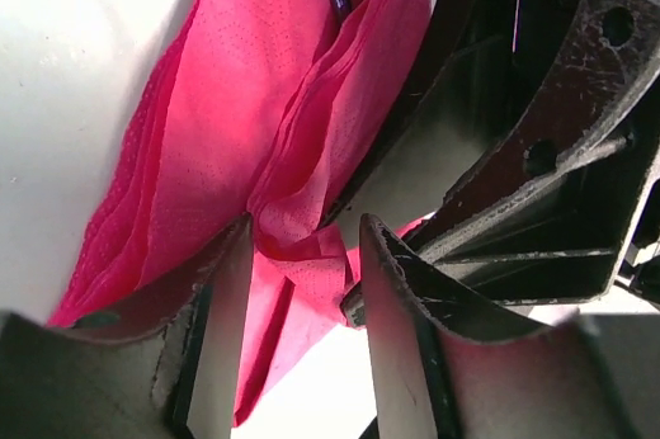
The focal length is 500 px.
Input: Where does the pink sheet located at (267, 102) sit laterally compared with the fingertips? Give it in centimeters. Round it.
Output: Left: 1 centimeter.
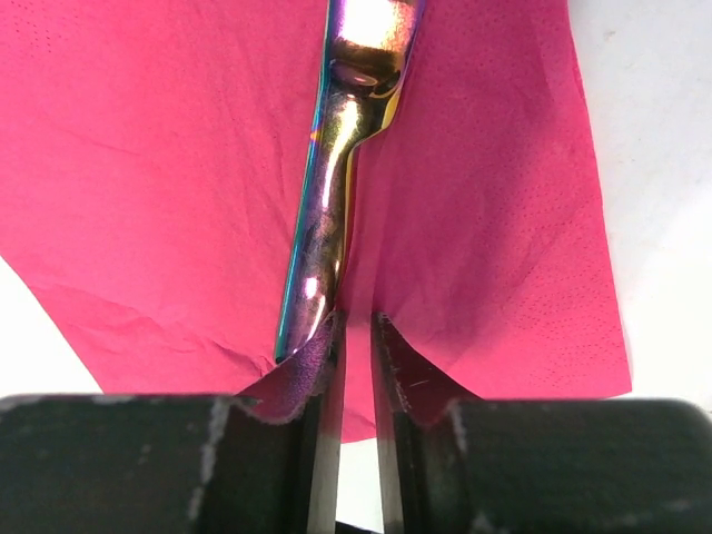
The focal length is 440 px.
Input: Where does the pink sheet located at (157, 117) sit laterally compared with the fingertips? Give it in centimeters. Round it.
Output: Left: 5 centimeters.
